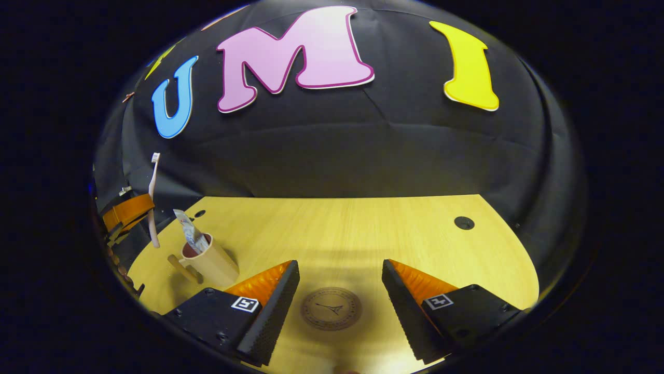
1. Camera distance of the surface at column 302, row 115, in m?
Approximately 0.317 metres.
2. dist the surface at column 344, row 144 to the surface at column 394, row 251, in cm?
Approximately 27.3 centimetres.
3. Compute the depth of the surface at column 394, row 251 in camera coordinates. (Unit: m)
Approximately 0.281 metres.
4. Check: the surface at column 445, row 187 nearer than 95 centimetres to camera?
Yep.
